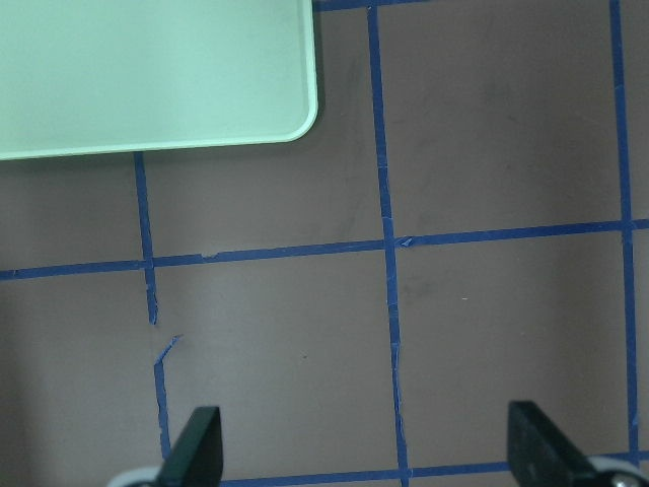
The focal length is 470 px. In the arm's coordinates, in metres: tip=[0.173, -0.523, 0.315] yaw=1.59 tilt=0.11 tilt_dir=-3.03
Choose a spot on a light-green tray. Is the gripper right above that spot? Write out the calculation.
Light-green tray: at (102, 75)
Where the gripper would land: (345, 304)
Gap right in the picture ≈ -0.234 m
Gap up in the picture ≈ 0.235 m
Picture right, in the arm's axes = (cos(yaw), sin(yaw)) = (cos(1.59), sin(1.59)) = (-0.019, 1.000)
Picture up, in the arm's axes = (-sin(yaw), cos(yaw)) = (-1.000, -0.019)
Move = gap right × picture right + gap up × picture up = -0.234 × (-0.019, 1.000) + 0.235 × (-1.000, -0.019) = (-0.231, -0.238) m
Target = tip + move = (0.173, -0.523) + (-0.231, -0.238) = (-0.058, -0.761) m
Distance to move = √((-0.231)² + (-0.238)²) = 0.332 m
Lined up (within 0.02 m)? 0.332 ≥ 0.02, so no
